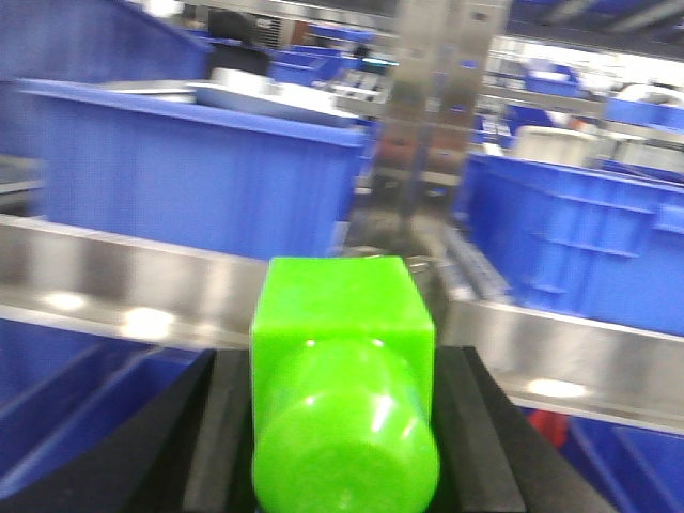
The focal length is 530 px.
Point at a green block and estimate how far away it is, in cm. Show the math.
Location: (342, 310)
Edge pixels: (252, 386), (433, 383)
Size in the image = sqrt((433 - 252)^2 + (386 - 383)^2) = 181 px
Physical size ≈ 3.3 cm
Distance = focal length * physical size / size in the image = 530 * 3.3 / 181 = 9.7 cm
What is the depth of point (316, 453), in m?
0.08
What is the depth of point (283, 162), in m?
0.53
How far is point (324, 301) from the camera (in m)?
0.10
